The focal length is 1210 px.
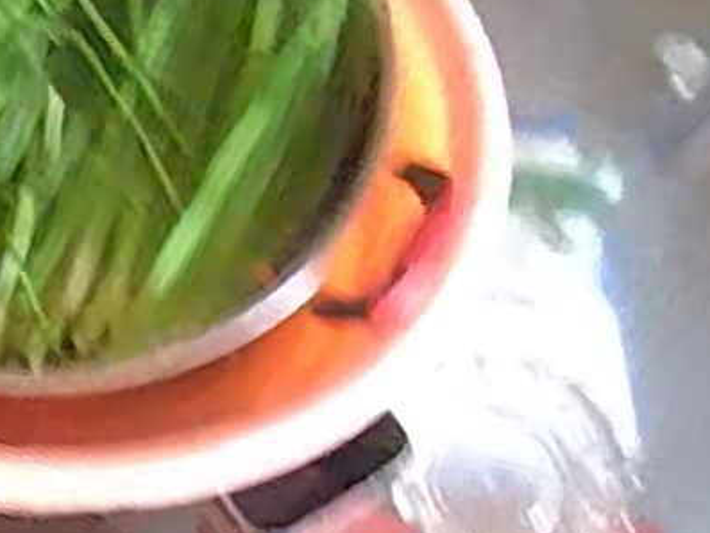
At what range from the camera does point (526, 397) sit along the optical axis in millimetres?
691

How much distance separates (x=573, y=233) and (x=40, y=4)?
44.6cm

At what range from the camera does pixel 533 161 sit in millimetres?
952

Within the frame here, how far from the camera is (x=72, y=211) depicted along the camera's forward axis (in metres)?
0.574

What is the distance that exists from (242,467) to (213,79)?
204 mm

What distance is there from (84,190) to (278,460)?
0.170m

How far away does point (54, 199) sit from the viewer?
576 mm

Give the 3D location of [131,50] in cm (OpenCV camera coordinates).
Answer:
(-11.3, -10.7, 60.5)

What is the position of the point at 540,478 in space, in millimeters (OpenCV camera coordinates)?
(100, 118, 684)

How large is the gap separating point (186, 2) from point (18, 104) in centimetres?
10.1

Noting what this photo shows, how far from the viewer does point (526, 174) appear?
949 millimetres

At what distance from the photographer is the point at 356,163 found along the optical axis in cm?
58.3

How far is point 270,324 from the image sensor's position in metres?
0.529

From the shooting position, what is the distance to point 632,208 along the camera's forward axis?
4.176 feet

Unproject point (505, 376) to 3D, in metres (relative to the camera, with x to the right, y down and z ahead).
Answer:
(0.081, 0.062, 0.693)

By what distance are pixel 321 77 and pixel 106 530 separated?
308 mm

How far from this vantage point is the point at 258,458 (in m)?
0.504
